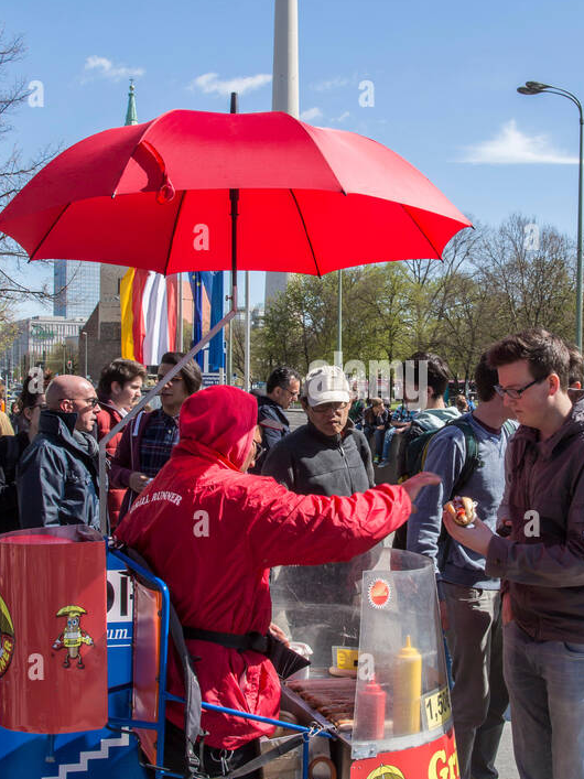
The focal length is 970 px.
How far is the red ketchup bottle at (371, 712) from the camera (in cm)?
281.1
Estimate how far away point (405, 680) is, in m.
2.883
